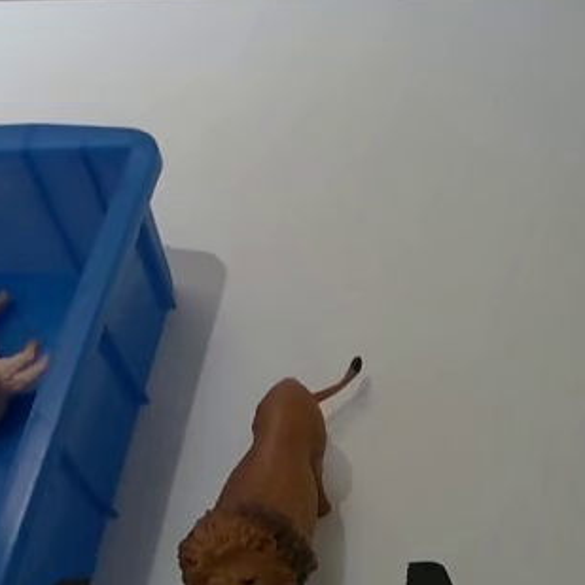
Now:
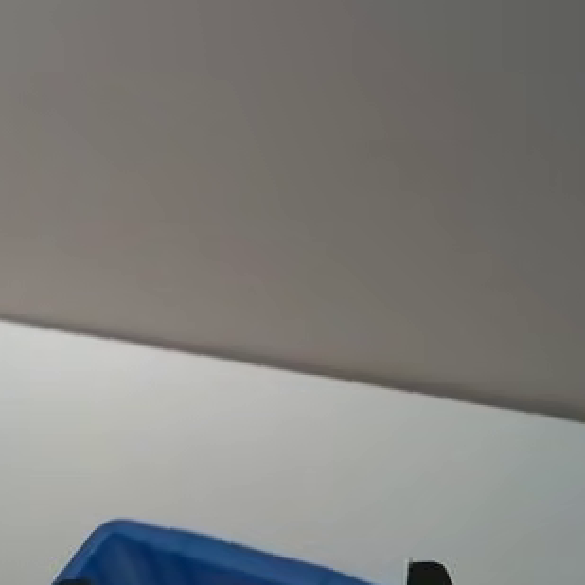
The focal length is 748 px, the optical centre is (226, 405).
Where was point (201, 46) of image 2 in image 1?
out of view
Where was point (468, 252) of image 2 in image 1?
out of view
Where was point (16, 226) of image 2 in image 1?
out of view
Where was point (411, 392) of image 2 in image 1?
out of view
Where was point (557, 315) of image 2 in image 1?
out of view
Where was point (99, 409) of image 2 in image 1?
out of view
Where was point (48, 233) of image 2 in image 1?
out of view
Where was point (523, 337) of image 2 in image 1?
out of view
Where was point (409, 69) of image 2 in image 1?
out of view
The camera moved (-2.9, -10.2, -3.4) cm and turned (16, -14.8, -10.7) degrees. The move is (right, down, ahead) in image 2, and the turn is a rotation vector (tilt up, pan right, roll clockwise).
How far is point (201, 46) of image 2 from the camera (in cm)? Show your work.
Same point in image 1: out of view, so can't triangulate
Depth by eye: about 45.4 cm
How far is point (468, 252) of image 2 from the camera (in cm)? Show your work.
Same point in image 1: out of view, so can't triangulate
Depth by eye: about 44.6 cm
